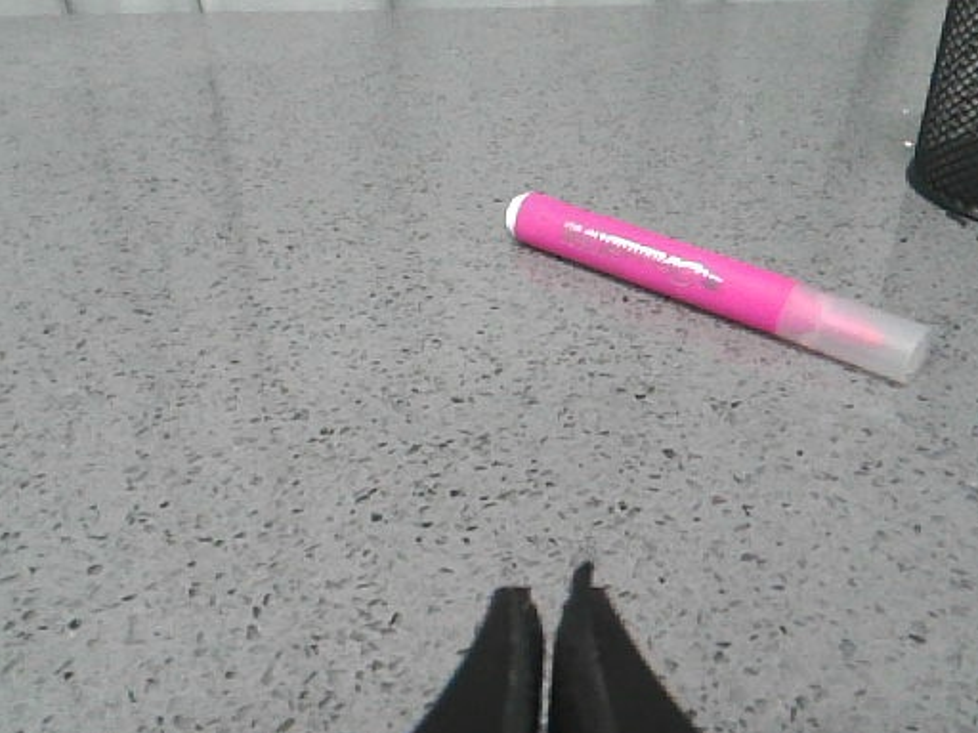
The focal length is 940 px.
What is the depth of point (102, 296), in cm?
27.5
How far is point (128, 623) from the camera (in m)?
0.175
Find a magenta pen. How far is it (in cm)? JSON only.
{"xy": [711, 283], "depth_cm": 25.9}
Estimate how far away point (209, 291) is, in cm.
27.8
